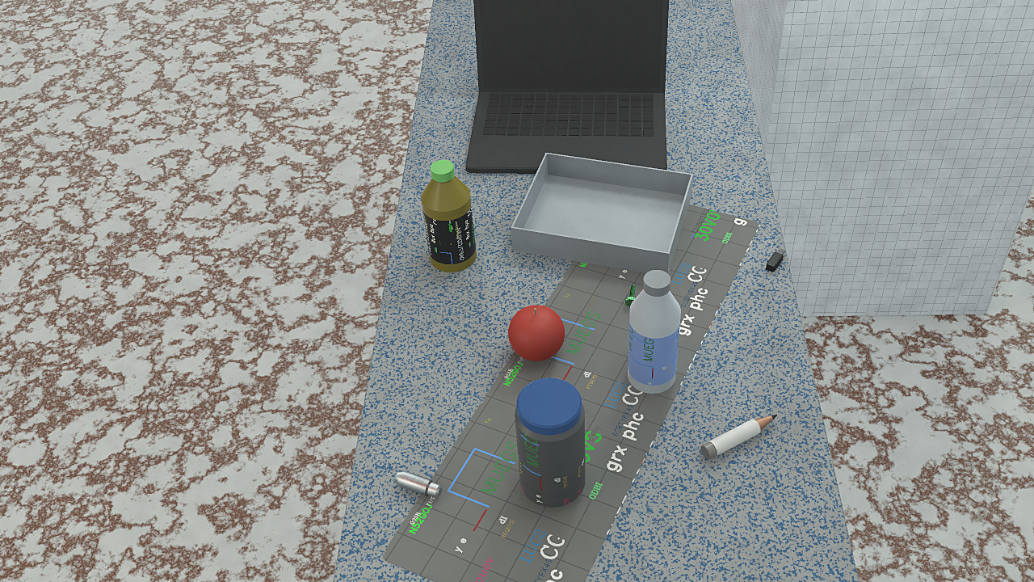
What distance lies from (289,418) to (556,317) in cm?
117.9

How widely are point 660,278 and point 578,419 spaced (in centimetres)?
20.0

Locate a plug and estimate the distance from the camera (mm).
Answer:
(775, 260), 1424 mm

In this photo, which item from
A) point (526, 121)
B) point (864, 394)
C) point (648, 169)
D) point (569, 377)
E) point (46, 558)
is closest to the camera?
point (569, 377)

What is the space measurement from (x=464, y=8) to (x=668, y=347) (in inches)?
38.24

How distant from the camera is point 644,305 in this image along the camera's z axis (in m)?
1.20

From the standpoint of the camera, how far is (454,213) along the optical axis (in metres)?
1.39

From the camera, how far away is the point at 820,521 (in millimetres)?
1148

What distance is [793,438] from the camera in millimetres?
1228

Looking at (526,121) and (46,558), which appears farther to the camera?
(46,558)

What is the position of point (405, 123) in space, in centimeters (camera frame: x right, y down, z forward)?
(-32.3, -48.5, 309.1)

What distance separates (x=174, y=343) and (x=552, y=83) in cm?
124.8

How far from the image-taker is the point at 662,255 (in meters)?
1.40

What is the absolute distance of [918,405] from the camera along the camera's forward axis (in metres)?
2.26

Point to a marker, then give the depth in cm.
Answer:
(734,436), 121.3 cm

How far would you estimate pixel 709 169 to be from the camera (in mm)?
1589

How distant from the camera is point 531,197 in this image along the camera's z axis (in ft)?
5.00

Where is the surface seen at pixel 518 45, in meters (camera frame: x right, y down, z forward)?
(0.002, -0.388, 1.692)

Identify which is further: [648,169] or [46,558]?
[46,558]
